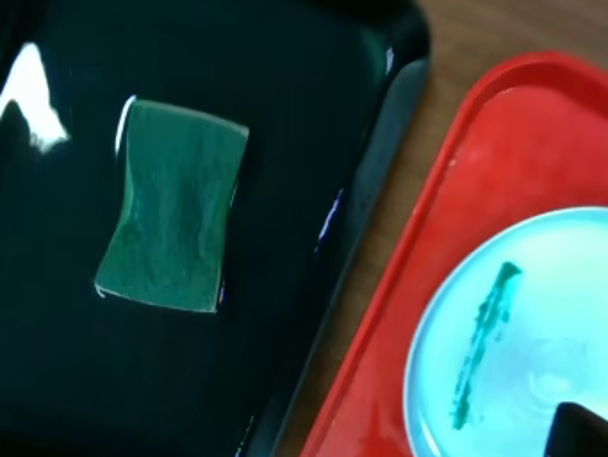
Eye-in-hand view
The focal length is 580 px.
Input: From the camera's view, which side of the gripper, right or left, is the same side the green sponge is on?
Output: Left
Input: To slide the black tray @ x=179, y=13 toward the centre of the photo, which side of it should you push on, left or right?
Output: Left
Input: If a perception system reported the green sponge's side relative to the gripper in the camera view with left and right swapped by a bug, which side would it report, left or right?
Output: Right
